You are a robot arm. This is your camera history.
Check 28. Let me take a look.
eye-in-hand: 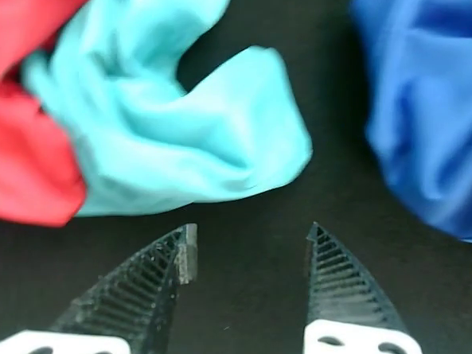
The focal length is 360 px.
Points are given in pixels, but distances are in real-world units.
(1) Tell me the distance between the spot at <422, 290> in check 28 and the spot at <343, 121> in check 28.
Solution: It comes to 101 mm.
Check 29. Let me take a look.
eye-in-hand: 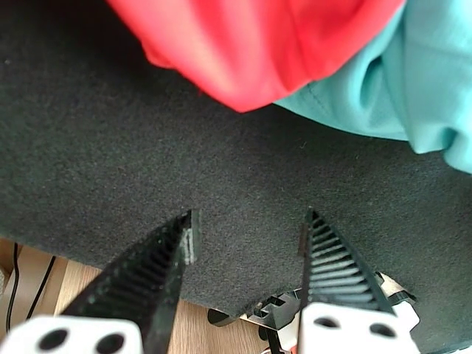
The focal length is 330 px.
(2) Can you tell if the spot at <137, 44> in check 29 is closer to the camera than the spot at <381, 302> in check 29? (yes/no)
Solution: No
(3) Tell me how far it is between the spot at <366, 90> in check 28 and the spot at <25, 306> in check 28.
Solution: About 270 mm apart.
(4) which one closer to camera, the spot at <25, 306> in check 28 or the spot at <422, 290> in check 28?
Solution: The spot at <422, 290> in check 28 is in front.
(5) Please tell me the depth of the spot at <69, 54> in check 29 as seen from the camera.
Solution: Somewhere near 148 mm.
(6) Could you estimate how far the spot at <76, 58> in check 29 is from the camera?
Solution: Around 149 mm.
